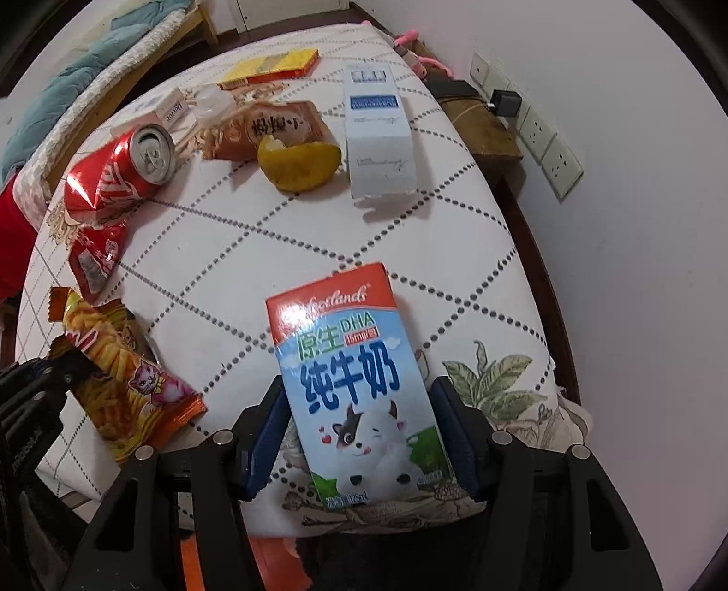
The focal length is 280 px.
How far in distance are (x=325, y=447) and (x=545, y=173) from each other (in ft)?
1.90

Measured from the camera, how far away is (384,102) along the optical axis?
0.463ft

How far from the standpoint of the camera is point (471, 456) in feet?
0.22

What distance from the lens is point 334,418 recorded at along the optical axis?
0.09 metres

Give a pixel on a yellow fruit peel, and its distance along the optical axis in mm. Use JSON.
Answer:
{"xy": [299, 164], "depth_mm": 141}

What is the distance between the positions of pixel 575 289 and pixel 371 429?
1.706ft

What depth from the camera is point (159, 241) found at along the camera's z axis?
159 millimetres

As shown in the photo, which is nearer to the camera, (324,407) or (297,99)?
(324,407)

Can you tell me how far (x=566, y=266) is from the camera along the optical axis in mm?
442

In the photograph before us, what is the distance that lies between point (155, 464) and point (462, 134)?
0.61m

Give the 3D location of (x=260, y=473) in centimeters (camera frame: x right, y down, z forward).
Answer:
(-3.0, 5.1, 6.7)

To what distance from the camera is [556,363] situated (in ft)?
1.61

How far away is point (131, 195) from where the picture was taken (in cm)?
15.0

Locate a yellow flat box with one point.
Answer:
(271, 67)

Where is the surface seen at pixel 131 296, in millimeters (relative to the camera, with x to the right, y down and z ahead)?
(-158, -2, 147)

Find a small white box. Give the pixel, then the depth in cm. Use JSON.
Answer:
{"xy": [172, 106], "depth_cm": 19.9}

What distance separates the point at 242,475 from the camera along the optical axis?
0.198 feet

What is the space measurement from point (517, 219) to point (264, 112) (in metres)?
0.59

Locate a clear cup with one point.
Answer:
[211,102]

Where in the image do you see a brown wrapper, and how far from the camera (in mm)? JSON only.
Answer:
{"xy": [271, 129], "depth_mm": 161}

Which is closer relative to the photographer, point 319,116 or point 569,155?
point 319,116

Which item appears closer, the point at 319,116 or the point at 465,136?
the point at 319,116
